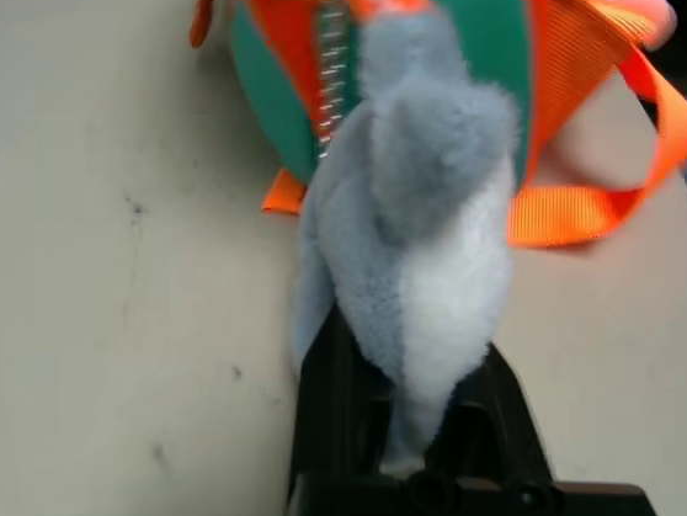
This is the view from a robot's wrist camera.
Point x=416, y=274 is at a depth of 9 centimeters.
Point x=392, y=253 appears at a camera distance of 9 centimeters.
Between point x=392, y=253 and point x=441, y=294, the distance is 1 centimeter.
